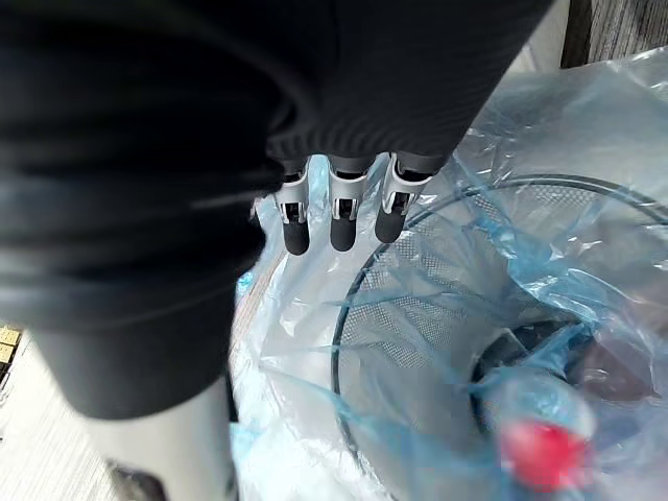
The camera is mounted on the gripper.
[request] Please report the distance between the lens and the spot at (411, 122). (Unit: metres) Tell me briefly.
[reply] Maybe 0.083 metres.
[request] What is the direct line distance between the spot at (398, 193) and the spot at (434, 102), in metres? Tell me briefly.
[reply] Roughly 0.078 metres in a straight line.
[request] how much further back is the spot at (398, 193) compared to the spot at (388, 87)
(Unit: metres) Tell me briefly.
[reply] 0.084 metres.
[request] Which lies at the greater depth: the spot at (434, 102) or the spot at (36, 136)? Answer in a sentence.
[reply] The spot at (434, 102) is the farther one.
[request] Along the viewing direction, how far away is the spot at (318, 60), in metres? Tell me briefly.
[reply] About 0.061 metres from the camera.
